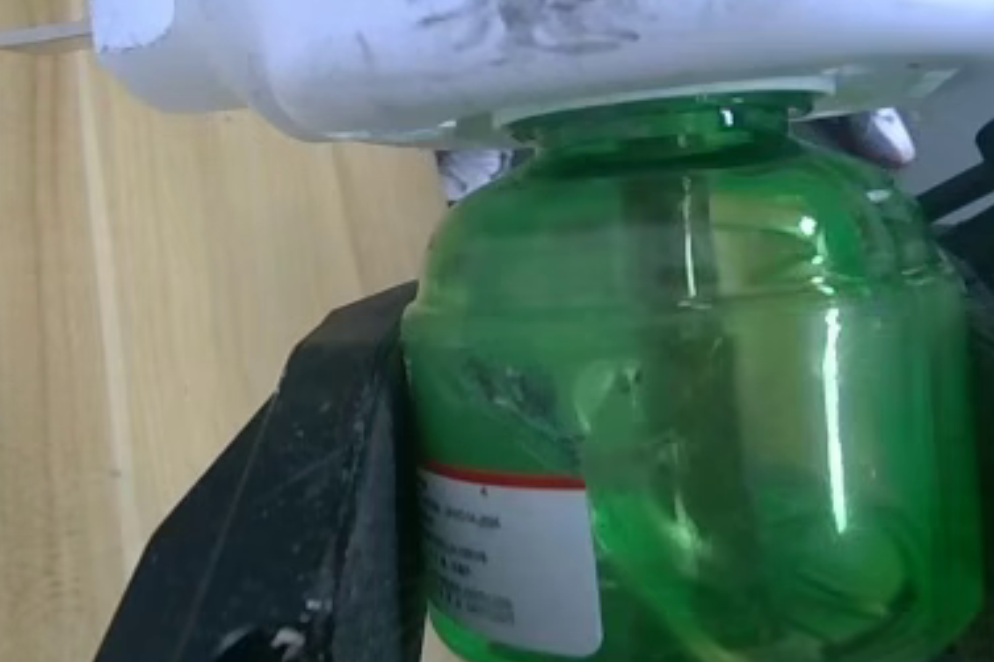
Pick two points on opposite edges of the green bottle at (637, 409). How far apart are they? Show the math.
True span: about 3.9 cm
Edges: (421, 432), (967, 376)
Apparent span = sqrt((967 - 421)^2 + (432 - 376)^2) = 549 px
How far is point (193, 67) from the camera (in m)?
0.09
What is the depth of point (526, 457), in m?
0.07
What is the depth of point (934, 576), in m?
0.07
